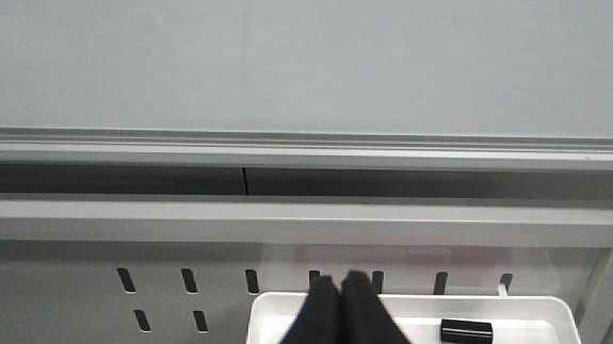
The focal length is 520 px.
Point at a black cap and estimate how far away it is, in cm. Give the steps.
Location: (458, 332)
Endpoints: (441, 332), (492, 336)
Span in pixels = sqrt((492 - 441)**2 + (336 - 332)**2) = 51 px
Physical span ~ 3.2 cm
Depth = focal length * physical span / span in pixels = 520 * 3.2 / 51 = 32.6 cm
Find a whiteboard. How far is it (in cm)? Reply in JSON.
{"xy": [488, 33], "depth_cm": 22.4}
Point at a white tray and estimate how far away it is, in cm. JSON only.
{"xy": [534, 327], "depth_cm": 34.4}
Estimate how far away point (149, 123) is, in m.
0.252
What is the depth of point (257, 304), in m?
0.330
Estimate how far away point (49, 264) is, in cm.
32.6
